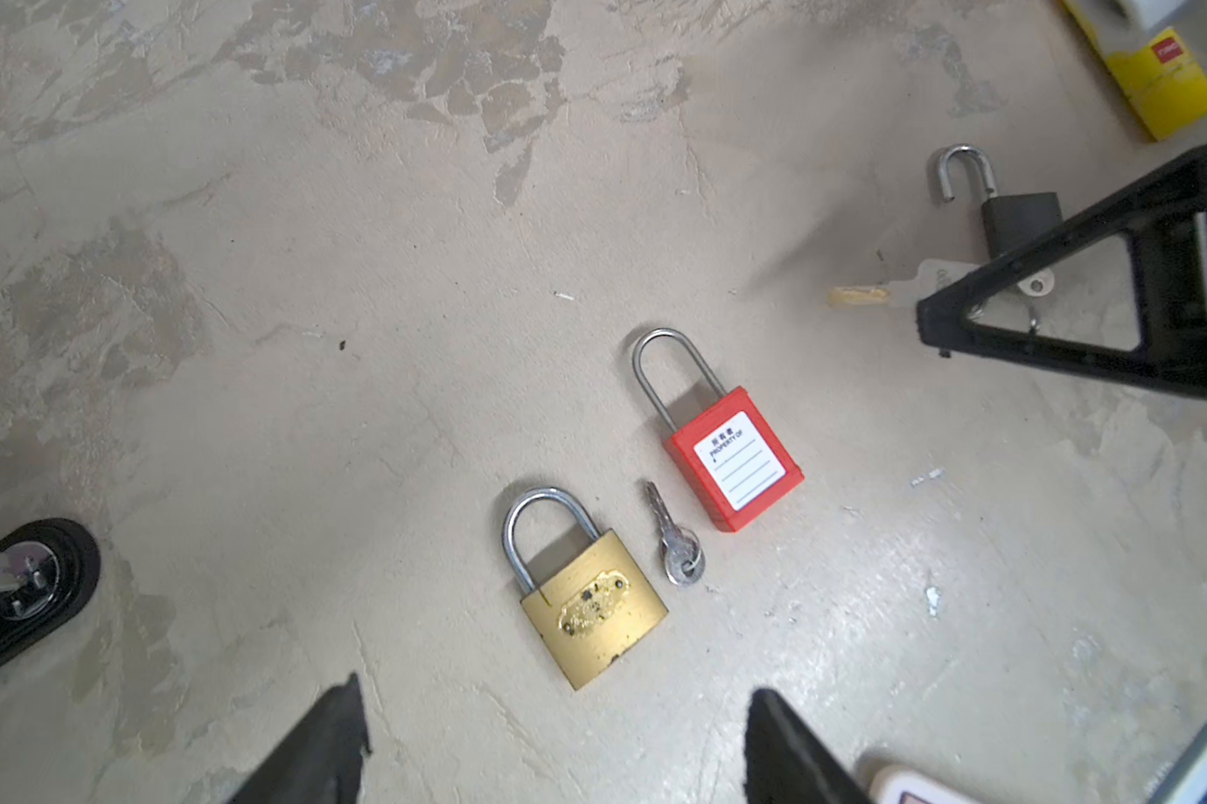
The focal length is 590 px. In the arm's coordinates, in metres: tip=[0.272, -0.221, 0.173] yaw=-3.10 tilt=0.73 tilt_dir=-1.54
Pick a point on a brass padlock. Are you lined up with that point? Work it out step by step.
Brass padlock: at (589, 608)
Spot straight below the gripper: (546, 627)
Error right in the image ≈ 0.016 m
Error up in the image ≈ 0.007 m
Image right, in the arm's axes = (cos(yaw), sin(yaw)) = (cos(-3.10), sin(-3.10)) = (-0.999, -0.042)
Image up, in the arm's axes = (-sin(yaw), cos(yaw)) = (0.042, -0.999)
Move = error right × image right + error up × image up = 0.016 × (-0.999, -0.042) + 0.007 × (0.042, -0.999) = (-0.016, -0.008) m
New position = tip + move = (0.272, -0.221) + (-0.016, -0.008) = (0.256, -0.229) m
Distance to move = √((-0.016)² + (-0.008)²) = 0.018 m
Lined up (within 0.02 m)? 0.018 < 0.02, so yes
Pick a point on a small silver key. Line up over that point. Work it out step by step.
Small silver key: at (674, 537)
Spot straight below the gripper: (546, 627)
Error right in the image ≈ 0.055 m
Error up in the image ≈ 0.033 m
Image right, in the arm's axes = (cos(yaw), sin(yaw)) = (cos(-3.10), sin(-3.10)) = (-0.999, -0.042)
Image up, in the arm's axes = (-sin(yaw), cos(yaw)) = (0.042, -0.999)
Move = error right × image right + error up × image up = 0.055 × (-0.999, -0.042) + 0.033 × (0.042, -0.999) = (-0.054, -0.035) m
New position = tip + move = (0.272, -0.221) + (-0.054, -0.035) = (0.218, -0.256) m
Distance to move = √((-0.054)² + (-0.035)²) = 0.064 m
Lined up already (within 0.02 m)? 0.064 ≥ 0.02, so no
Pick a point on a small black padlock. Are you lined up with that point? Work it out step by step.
Small black padlock: at (1022, 213)
Spot straight below the gripper: (546, 627)
Error right in the image ≈ 0.229 m
Error up in the image ≈ 0.174 m
Image right, in the arm's axes = (cos(yaw), sin(yaw)) = (cos(-3.10), sin(-3.10)) = (-0.999, -0.042)
Image up, in the arm's axes = (-sin(yaw), cos(yaw)) = (0.042, -0.999)
Move = error right × image right + error up × image up = 0.229 × (-0.999, -0.042) + 0.174 × (0.042, -0.999) = (-0.221, -0.183) m
New position = tip + move = (0.272, -0.221) + (-0.221, -0.183) = (0.051, -0.404) m
Distance to move = √((-0.221)² + (-0.183)²) = 0.287 m
Lined up (within 0.02 m)? 0.287 ≥ 0.02, so no
